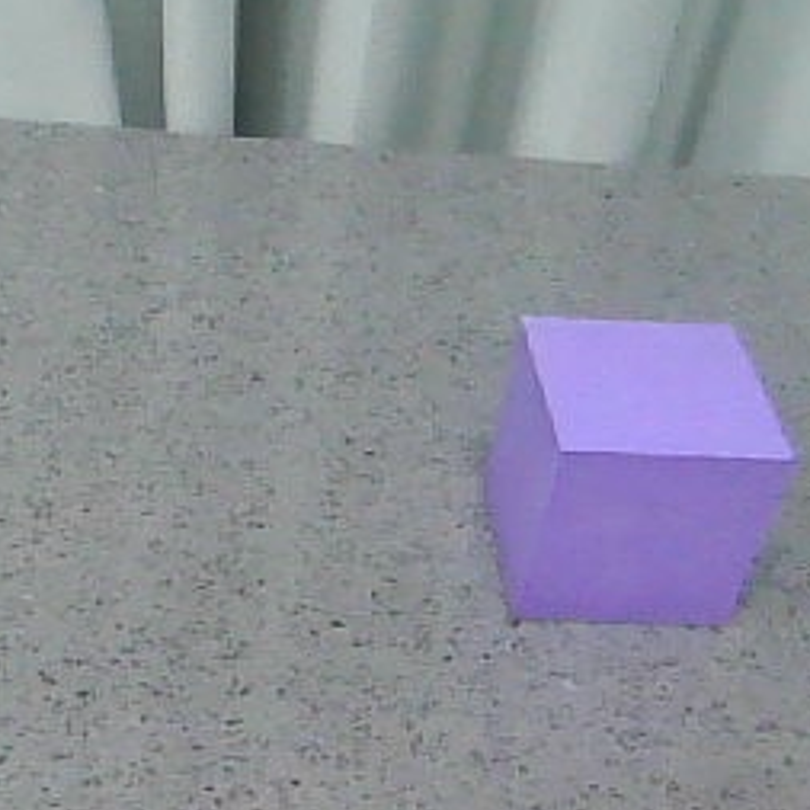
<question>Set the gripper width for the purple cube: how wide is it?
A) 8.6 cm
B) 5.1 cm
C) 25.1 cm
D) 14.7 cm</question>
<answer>A</answer>
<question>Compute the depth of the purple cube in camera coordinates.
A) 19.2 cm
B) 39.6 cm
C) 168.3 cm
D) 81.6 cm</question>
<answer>B</answer>
